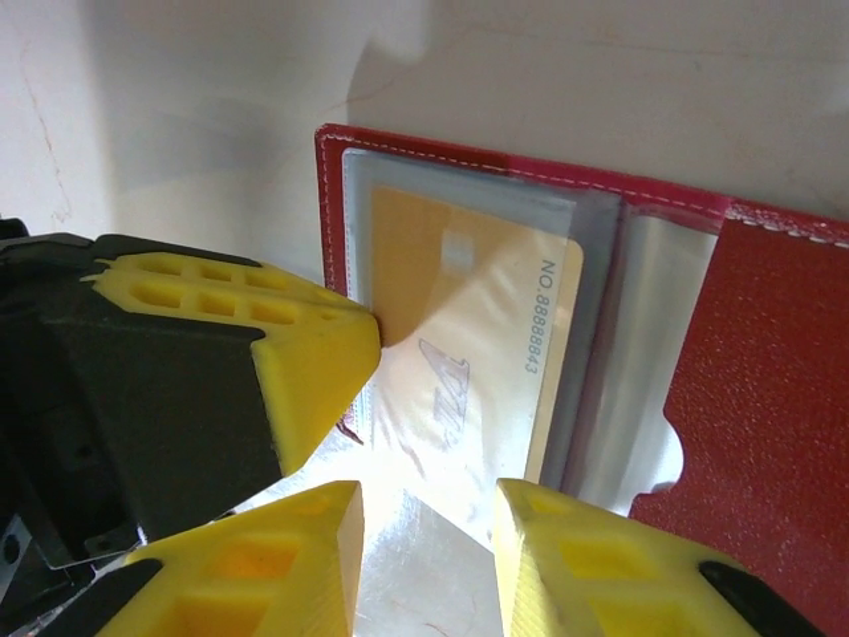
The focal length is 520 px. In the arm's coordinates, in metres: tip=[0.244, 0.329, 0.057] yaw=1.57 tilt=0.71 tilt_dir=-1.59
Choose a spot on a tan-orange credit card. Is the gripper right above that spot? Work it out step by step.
Tan-orange credit card: pixel (475, 288)
Spot straight below the gripper: (524, 420)
Gap right in the picture ≈ -0.014 m
Gap up in the picture ≈ 0.028 m
Picture right, in the arm's axes = (cos(yaw), sin(yaw)) = (cos(1.57), sin(1.57)) = (0.001, 1.000)
Picture up, in the arm's axes = (-sin(yaw), cos(yaw)) = (-1.000, 0.001)
Move = gap right × picture right + gap up × picture up = -0.014 × (0.001, 1.000) + 0.028 × (-1.000, 0.001) = (-0.028, -0.014) m
Goal = tip + move = (0.244, 0.329) + (-0.028, -0.014) = (0.216, 0.315) m
Distance to move = √((-0.028)² + (-0.014)²) = 0.031 m
Lined up (within 0.02 m)? 0.031 ≥ 0.02, so no
